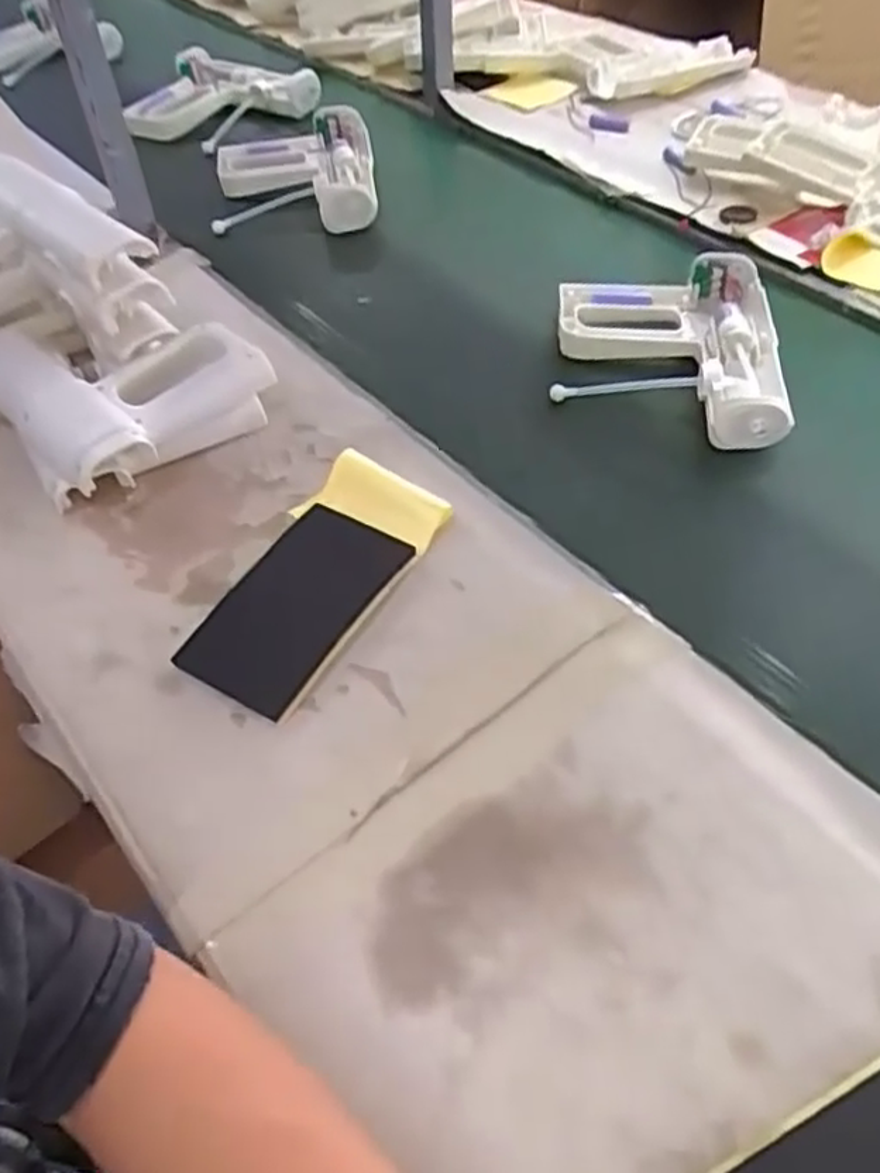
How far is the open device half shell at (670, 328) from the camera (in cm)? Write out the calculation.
Endpoints: (549, 396), (789, 396)
Real size ~ 20.6 cm
Apparent size = 789 - 549 = 240 px
Focal length ~ 870 px
Depth = focal length * real size / apparent size = 870 * 20.6 / 240 = 74.7 cm
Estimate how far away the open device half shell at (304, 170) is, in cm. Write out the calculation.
Endpoints: (217, 170), (373, 170)
Real size ~ 18.0 cm
Apparent size = 373 - 217 = 156 px
Depth = focal length * real size / apparent size = 870 * 18.0 / 156 = 100.4 cm
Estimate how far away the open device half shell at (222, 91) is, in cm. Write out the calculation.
Endpoints: (123, 114), (321, 87)
Real size ~ 26.1 cm
Apparent size = sqrt((321 - 123)**2 + (114 - 87)**2) = 200 px
Depth = focal length * real size / apparent size = 870 * 26.1 / 200 = 113.5 cm
